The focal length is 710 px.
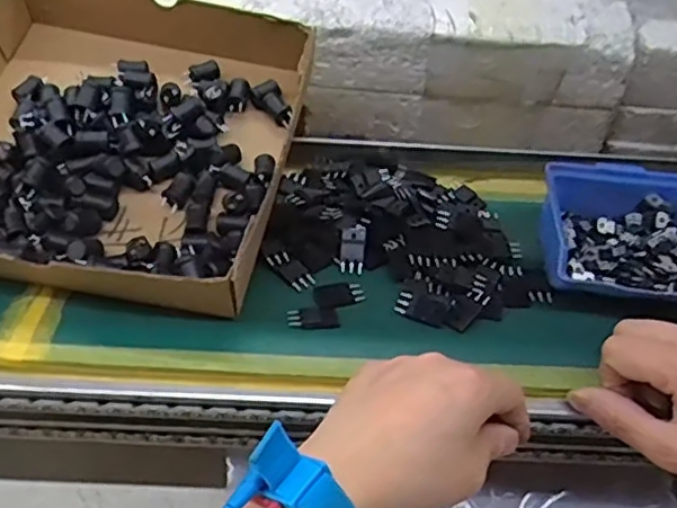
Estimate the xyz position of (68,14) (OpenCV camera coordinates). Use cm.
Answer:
(-20.6, -18.2, 54.2)

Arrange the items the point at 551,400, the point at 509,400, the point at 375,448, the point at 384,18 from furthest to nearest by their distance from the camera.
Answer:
the point at 384,18
the point at 551,400
the point at 509,400
the point at 375,448

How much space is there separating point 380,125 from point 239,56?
0.141 m

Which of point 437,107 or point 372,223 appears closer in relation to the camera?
point 372,223

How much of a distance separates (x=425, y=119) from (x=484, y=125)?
51 millimetres

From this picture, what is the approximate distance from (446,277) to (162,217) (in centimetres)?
18.6

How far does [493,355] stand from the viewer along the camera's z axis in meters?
0.410

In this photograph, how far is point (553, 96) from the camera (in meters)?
0.582

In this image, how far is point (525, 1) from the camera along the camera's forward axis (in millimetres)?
571

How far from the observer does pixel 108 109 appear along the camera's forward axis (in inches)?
18.72

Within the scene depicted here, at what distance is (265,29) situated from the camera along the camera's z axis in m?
0.511

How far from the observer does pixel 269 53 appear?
51.9cm

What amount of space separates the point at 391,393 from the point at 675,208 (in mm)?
265

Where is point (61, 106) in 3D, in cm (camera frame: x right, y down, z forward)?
(-18.6, -9.9, 47.7)

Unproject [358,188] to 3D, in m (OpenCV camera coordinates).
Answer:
(0.014, -0.045, 0.489)

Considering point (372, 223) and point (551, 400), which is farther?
point (372, 223)

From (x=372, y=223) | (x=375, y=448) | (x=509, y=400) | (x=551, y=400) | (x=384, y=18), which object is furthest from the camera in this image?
(x=384, y=18)

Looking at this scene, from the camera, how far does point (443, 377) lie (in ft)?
1.075

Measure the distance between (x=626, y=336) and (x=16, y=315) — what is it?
34.0 centimetres

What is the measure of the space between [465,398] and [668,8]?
447 mm

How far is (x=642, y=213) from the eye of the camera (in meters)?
0.477

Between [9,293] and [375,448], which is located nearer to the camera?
[375,448]

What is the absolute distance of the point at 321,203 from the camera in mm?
476
